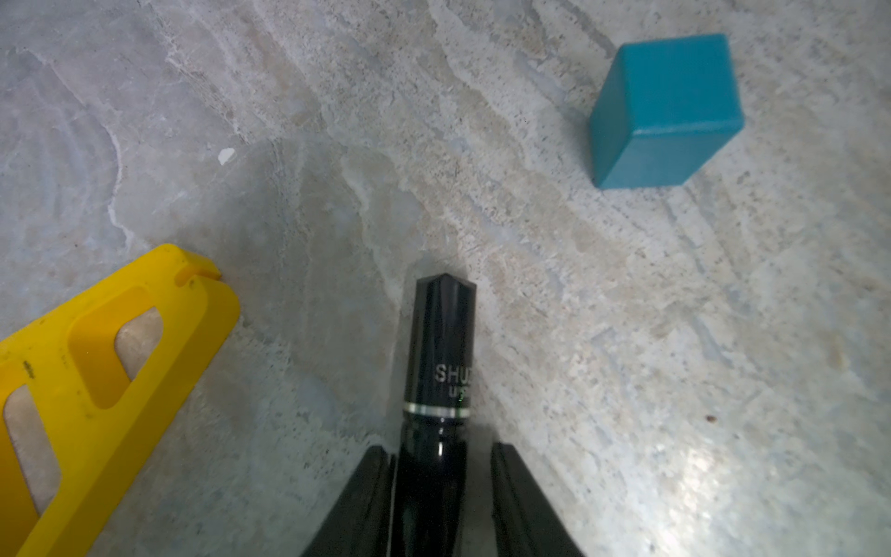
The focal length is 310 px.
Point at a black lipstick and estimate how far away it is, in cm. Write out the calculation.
Pixel: (431, 469)
Opposite edges: (403, 413), (466, 419)
Size in the image = sqrt((466 - 403)^2 + (419 - 413)^2) = 63 px
Actual size: about 1.8 cm
Depth = focal length * actual size / size in the image = 310 * 1.8 / 63 = 8.9 cm
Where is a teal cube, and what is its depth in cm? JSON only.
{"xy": [666, 114], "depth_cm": 8.7}
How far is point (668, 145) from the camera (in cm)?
9.1
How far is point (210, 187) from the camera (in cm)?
14.0
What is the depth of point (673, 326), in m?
0.101
